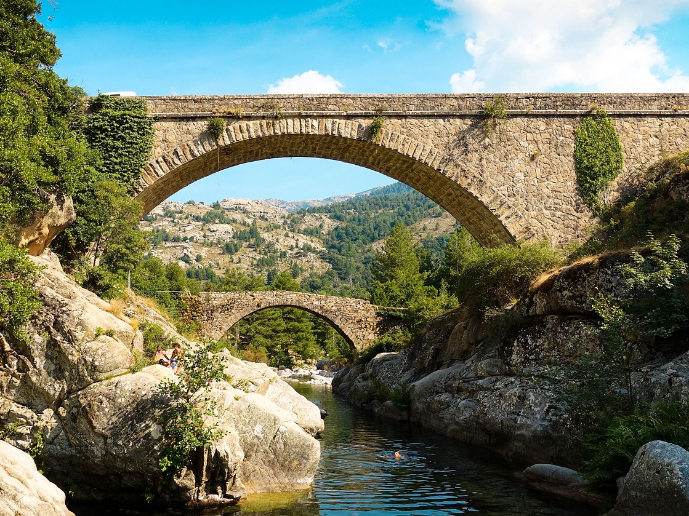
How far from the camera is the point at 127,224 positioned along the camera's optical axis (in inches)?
635

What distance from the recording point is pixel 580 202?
1823 cm

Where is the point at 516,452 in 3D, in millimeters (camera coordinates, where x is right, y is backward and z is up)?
(3448, -11602, -3906)

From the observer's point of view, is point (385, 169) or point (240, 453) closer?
point (240, 453)

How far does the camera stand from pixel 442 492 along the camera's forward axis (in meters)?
9.25

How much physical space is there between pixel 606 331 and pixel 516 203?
9128 mm

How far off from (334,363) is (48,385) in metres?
46.7

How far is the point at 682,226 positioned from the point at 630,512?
7385 mm

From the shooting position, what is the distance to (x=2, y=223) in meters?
9.62

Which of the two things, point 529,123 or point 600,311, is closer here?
point 600,311

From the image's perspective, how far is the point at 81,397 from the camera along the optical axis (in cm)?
916

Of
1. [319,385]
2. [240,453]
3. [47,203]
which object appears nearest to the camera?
[240,453]

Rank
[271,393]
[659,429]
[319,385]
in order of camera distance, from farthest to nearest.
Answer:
1. [319,385]
2. [271,393]
3. [659,429]

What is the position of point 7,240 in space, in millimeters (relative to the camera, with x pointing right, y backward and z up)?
(-5971, -10099, 316)

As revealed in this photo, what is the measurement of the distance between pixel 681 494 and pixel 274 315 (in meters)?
48.4

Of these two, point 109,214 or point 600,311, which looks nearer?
point 600,311

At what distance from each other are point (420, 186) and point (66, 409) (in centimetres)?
1358

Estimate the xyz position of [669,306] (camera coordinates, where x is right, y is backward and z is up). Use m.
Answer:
(5.65, -10.13, -0.85)

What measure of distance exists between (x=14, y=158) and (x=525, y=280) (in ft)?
41.5

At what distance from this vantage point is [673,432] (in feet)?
24.4

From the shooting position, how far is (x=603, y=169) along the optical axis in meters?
18.3

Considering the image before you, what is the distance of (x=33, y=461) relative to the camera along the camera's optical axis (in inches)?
298

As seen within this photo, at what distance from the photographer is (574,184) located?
18.3m
